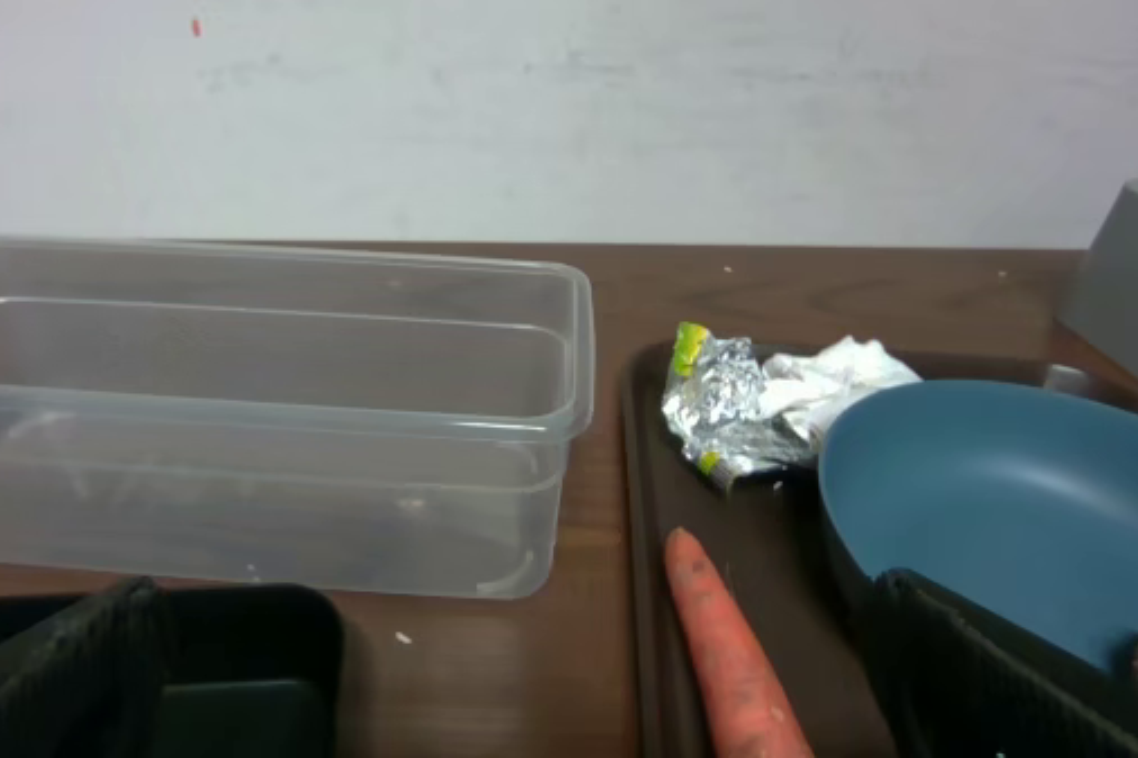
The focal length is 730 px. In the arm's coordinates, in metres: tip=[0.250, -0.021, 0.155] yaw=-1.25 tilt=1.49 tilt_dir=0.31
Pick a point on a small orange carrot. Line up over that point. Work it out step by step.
Small orange carrot: pixel (754, 727)
Where the gripper would land: below the picture
Error right in the picture ≈ 0.082 m
Error up in the picture ≈ 0.072 m
Picture right, in the arm's axes = (cos(yaw), sin(yaw)) = (cos(-1.25), sin(-1.25)) = (0.315, -0.949)
Picture up, in the arm's axes = (-sin(yaw), cos(yaw)) = (0.949, 0.315)
Move = error right × picture right + error up × picture up = 0.082 × (0.315, -0.949) + 0.072 × (0.949, 0.315) = (0.094, -0.055) m
Target = tip + move = (0.250, -0.021) + (0.094, -0.055) = (0.344, -0.076) m
Length of the move = √(0.094² + (-0.055)²) = 0.109 m
Lined up before the move (within 0.02 m)? 0.109 ≥ 0.02, so no
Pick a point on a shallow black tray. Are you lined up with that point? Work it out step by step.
Shallow black tray: pixel (754, 525)
Where the gripper would land: below the picture
Error right in the picture ≈ 0.119 m
Error up in the picture ≈ 0.187 m
Picture right, in the arm's axes = (cos(yaw), sin(yaw)) = (cos(-1.25), sin(-1.25)) = (0.315, -0.949)
Picture up, in the arm's axes = (-sin(yaw), cos(yaw)) = (0.949, 0.315)
Move = error right × picture right + error up × picture up = 0.119 × (0.315, -0.949) + 0.187 × (0.949, 0.315) = (0.215, -0.054) m
Target = tip + move = (0.250, -0.021) + (0.215, -0.054) = (0.465, -0.075) m
Length of the move = √(0.215² + (-0.054)²) = 0.222 m
Lined up (within 0.02 m)? 0.222 ≥ 0.02, so no
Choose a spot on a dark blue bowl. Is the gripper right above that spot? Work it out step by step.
Dark blue bowl: pixel (1010, 489)
Where the gripper would land: below the picture
Error right in the picture ≈ 0.247 m
Error up in the picture ≈ 0.204 m
Picture right, in the arm's axes = (cos(yaw), sin(yaw)) = (cos(-1.25), sin(-1.25)) = (0.315, -0.949)
Picture up, in the arm's axes = (-sin(yaw), cos(yaw)) = (0.949, 0.315)
Move = error right × picture right + error up × picture up = 0.247 × (0.315, -0.949) + 0.204 × (0.949, 0.315) = (0.271, -0.170) m
Target = tip + move = (0.250, -0.021) + (0.271, -0.170) = (0.521, -0.191) m
Length of the move = √(0.271² + (-0.170)²) = 0.320 m
Lined up (within 0.02 m)? 0.320 ≥ 0.02, so no
